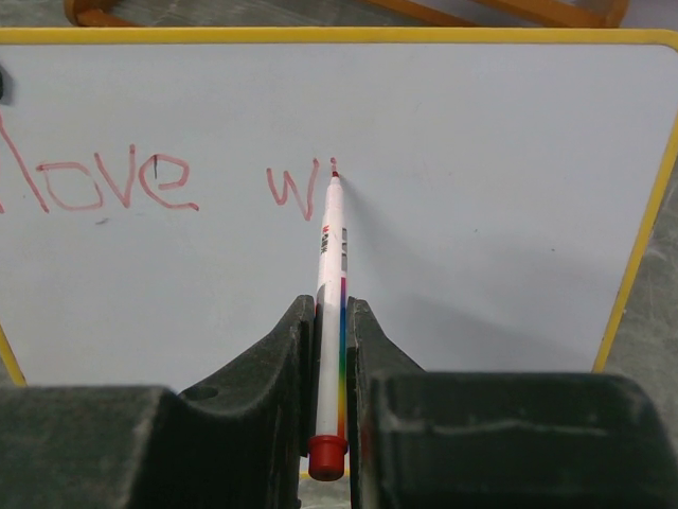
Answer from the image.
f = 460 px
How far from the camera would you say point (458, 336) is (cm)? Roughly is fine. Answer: approx. 26 cm
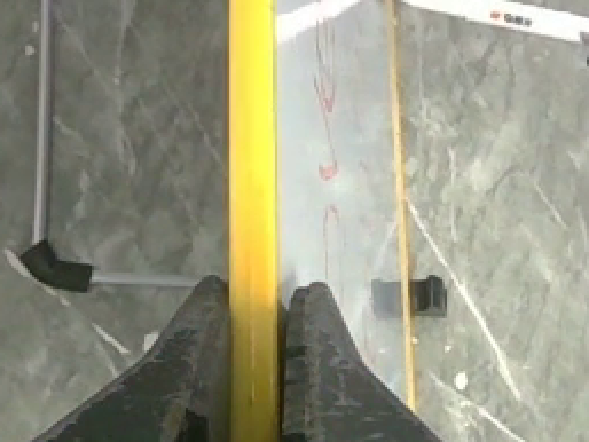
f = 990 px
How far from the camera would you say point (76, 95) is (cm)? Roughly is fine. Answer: approx. 38 cm
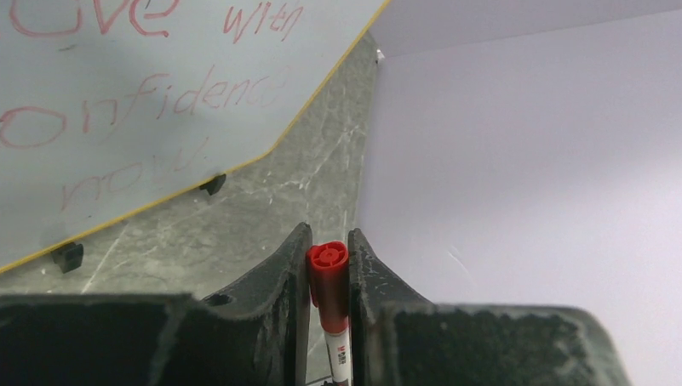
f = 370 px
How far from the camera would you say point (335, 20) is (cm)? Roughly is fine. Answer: approx. 30 cm
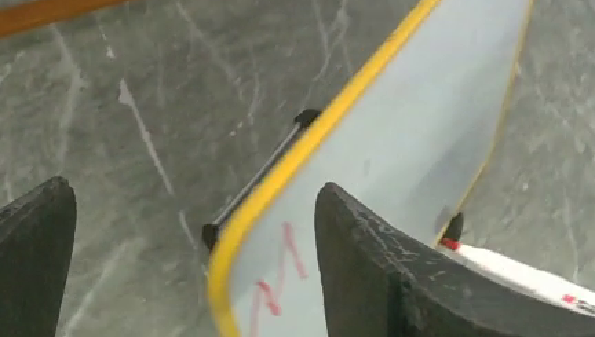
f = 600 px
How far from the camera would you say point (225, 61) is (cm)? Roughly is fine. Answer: approx. 50 cm
